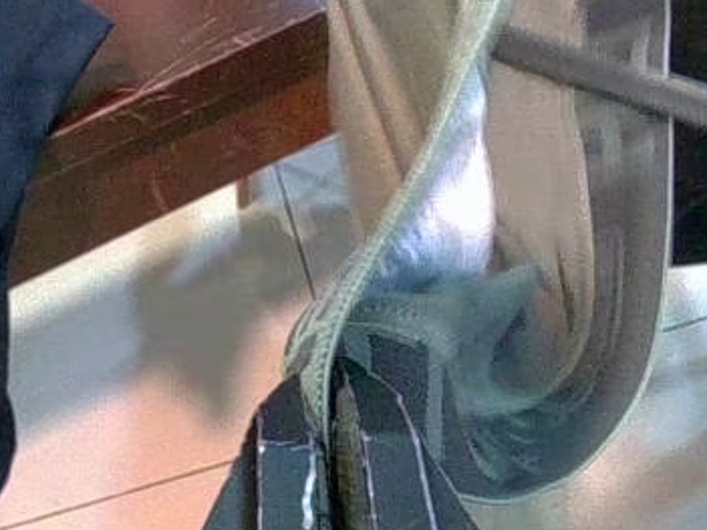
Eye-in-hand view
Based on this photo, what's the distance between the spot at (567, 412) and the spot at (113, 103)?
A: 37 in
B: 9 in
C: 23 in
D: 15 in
B: 9 in
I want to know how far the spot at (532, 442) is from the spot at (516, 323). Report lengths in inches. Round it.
1 in
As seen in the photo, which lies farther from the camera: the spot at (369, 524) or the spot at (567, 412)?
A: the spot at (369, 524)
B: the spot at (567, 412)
B: the spot at (567, 412)
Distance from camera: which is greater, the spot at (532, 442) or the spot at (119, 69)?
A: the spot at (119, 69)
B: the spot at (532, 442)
A: the spot at (119, 69)
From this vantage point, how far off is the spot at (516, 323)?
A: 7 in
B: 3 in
A: 7 in
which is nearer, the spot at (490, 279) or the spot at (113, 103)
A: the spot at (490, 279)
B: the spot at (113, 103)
A: the spot at (490, 279)
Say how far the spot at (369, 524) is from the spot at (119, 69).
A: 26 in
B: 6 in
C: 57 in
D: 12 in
D: 12 in
